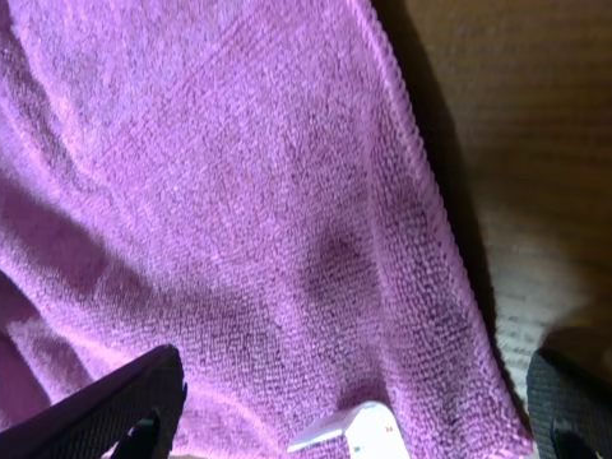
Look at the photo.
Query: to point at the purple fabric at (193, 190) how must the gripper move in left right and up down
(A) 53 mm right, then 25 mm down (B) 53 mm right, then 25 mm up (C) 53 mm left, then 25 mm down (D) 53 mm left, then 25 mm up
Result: D
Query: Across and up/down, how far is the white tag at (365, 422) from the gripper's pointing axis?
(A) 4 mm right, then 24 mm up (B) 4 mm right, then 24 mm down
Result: B
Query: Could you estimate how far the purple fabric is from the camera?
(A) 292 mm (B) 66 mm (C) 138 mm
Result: C
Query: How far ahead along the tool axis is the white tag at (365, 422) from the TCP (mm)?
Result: 9 mm.
